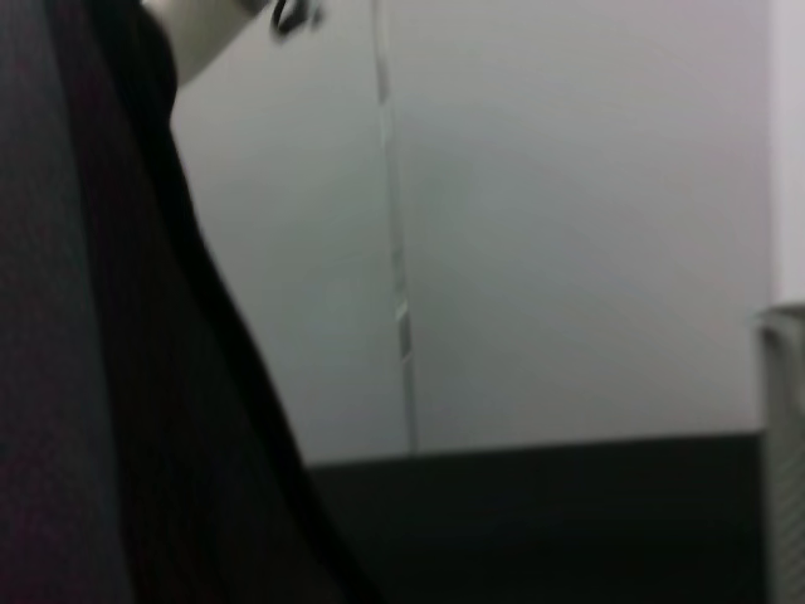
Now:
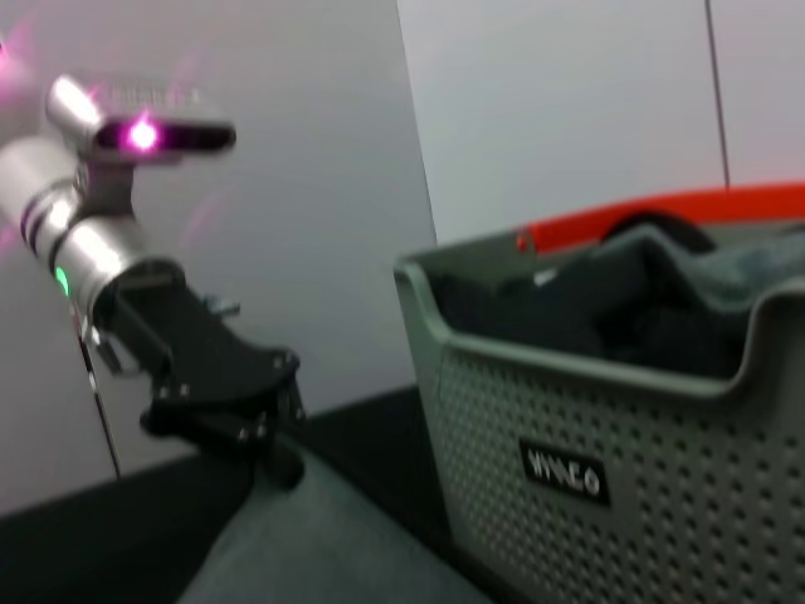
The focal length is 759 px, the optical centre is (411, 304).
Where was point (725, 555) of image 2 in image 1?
out of view
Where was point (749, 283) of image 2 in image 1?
out of view
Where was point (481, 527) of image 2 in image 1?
out of view
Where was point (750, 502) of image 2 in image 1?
out of view
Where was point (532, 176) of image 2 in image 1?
out of view
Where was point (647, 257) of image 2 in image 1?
out of view
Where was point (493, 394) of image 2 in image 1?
out of view
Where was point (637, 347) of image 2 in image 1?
out of view
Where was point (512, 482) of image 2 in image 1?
out of view
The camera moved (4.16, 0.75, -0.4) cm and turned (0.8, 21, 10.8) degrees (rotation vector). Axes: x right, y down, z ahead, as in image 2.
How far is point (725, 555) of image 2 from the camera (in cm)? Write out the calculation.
Same point in image 1: out of view, so can't triangulate
Depth by eye ≈ 26.8 cm
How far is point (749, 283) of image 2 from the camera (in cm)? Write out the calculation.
Same point in image 1: out of view, so can't triangulate
Depth by eye ≈ 38.7 cm
